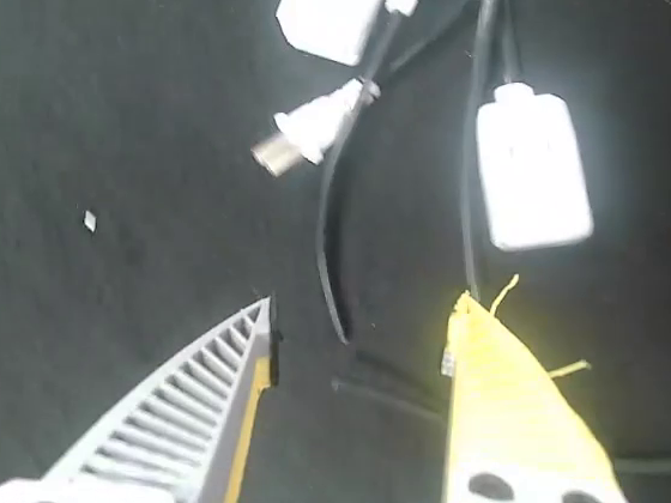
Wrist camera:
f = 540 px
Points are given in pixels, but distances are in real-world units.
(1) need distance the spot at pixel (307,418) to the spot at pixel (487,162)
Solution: 5 in
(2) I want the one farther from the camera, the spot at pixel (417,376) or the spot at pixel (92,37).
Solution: the spot at pixel (92,37)
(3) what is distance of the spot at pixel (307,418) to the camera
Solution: 8 in
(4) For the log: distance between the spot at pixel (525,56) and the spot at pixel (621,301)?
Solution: 4 in
